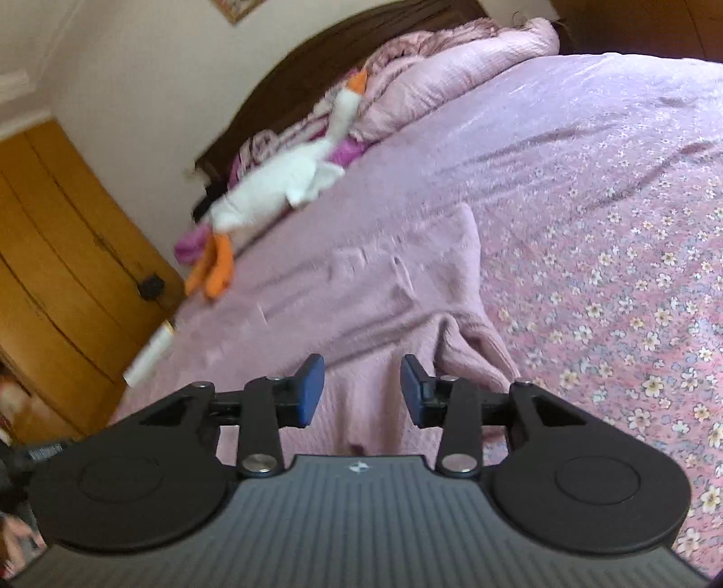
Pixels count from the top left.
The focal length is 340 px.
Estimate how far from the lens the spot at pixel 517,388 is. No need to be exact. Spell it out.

Nine centimetres

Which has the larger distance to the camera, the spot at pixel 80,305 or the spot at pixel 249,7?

The spot at pixel 80,305

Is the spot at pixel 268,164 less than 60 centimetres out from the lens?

Nope

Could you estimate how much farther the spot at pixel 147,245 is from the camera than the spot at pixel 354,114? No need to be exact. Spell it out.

One hundred twenty-nine centimetres

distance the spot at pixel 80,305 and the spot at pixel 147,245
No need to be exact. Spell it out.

Eighty-six centimetres

